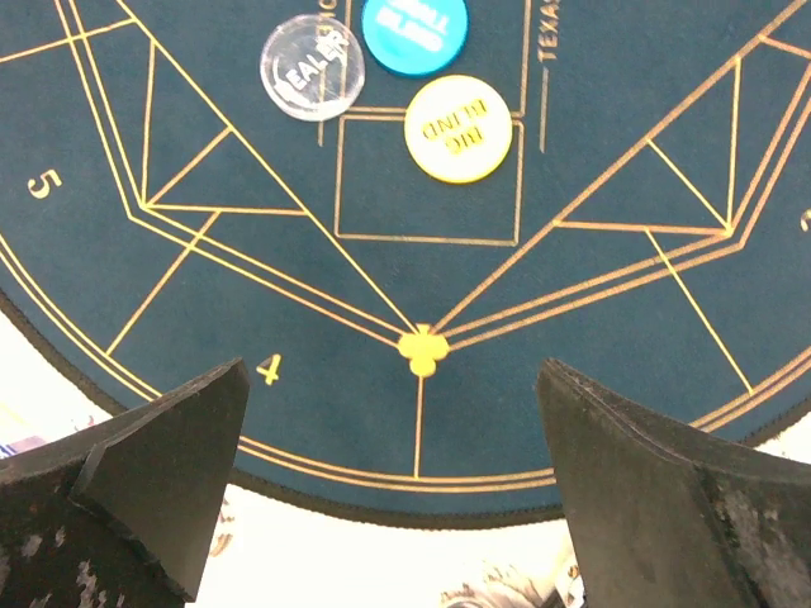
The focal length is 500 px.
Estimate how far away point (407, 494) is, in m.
0.246
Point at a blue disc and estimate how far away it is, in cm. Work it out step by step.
Position in the image: (415, 37)
Endpoints: (365, 38), (465, 38)
Span in the image = 465 - 365 = 100 px
Real span ~ 4.8 cm
Distance from the camera = focal length * real span / span in the image = 500 * 4.8 / 100 = 24.0 cm
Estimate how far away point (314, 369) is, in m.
0.247
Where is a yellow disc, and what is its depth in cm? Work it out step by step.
Position in the image: (458, 117)
Endpoints: (420, 91), (496, 167)
Span in the image = sqrt((496 - 420)**2 + (167 - 91)**2) = 107 px
Real span ~ 5.2 cm
Distance from the camera = focal length * real span / span in the image = 500 * 5.2 / 107 = 24.3 cm
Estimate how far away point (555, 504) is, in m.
0.244
